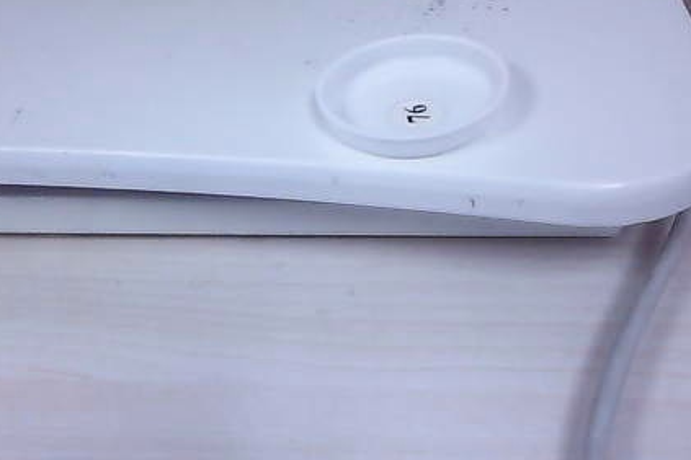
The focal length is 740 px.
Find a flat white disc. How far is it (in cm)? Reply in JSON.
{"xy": [410, 95], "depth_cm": 26.9}
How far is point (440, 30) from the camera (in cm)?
30.7
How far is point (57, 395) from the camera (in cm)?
26.0
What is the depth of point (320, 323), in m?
0.273
